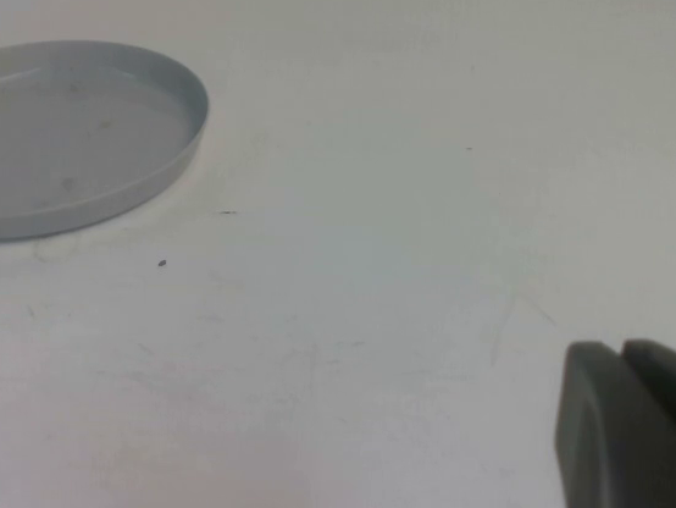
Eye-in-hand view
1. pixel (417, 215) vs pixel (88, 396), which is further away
Pixel (417, 215)
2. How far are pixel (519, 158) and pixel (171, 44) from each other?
Roughly 25.7 centimetres
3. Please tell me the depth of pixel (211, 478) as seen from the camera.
Roughly 26.9 centimetres
